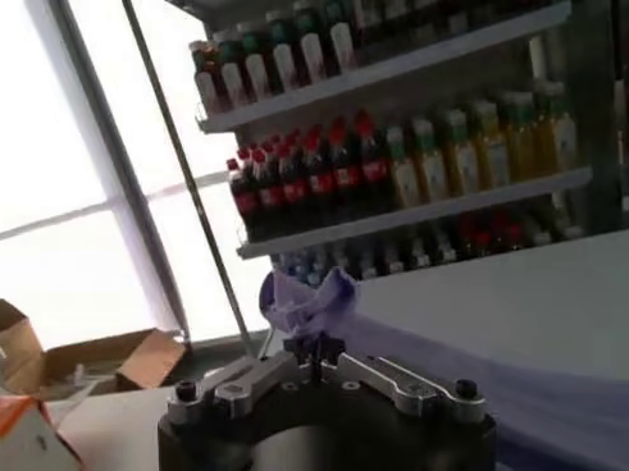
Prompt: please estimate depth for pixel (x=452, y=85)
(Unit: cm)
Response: Around 128 centimetres.

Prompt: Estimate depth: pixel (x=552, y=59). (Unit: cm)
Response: Around 115 centimetres.

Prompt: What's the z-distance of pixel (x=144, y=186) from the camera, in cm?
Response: Around 184 centimetres.

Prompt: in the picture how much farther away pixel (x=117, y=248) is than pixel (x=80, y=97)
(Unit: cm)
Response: Around 27 centimetres.

